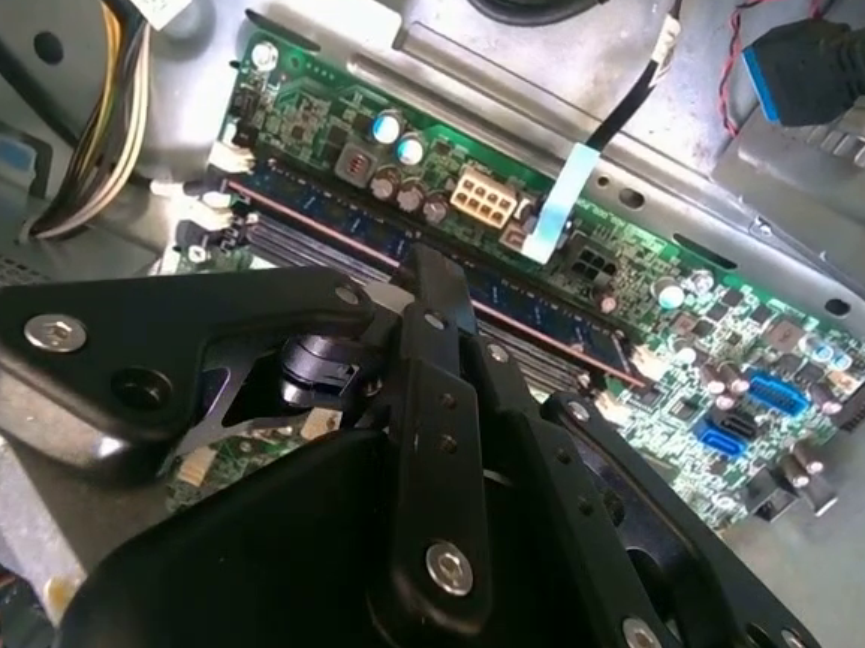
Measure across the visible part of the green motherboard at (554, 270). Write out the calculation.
True span ≈ 23.9 cm
Edge pixels: (245, 56), (806, 445)
Span in pixels = √((806 - 245)² + (445 - 56)²) = 683 px
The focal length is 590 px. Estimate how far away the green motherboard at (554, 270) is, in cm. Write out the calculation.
Depth = focal length · true span / span in pixels = 590 · 23.9 / 683 = 20.6 cm
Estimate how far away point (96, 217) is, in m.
0.218
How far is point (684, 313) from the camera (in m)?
0.202
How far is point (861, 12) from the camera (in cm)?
16.5
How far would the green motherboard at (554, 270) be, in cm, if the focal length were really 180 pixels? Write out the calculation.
Depth = focal length · true span / span in pixels = 180 · 23.9 / 683 = 6.3 cm
